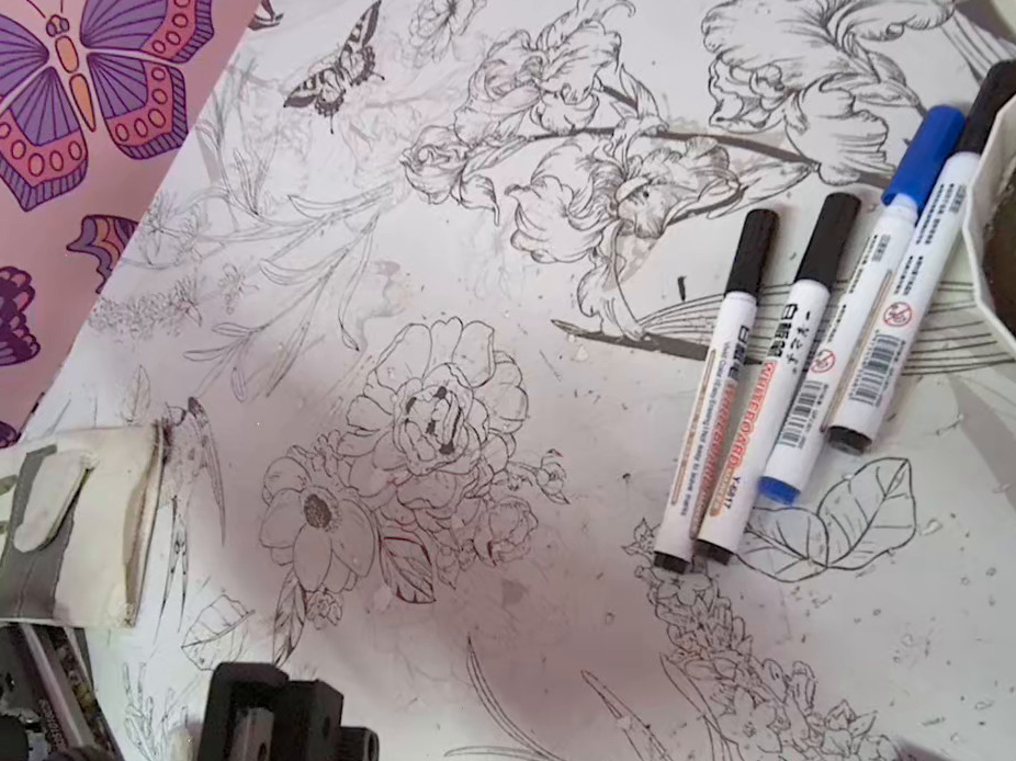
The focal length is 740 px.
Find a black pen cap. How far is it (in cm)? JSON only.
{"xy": [756, 238], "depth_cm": 29.0}
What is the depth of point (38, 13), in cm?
54.7
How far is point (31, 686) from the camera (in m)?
0.49
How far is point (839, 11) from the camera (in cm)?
30.6
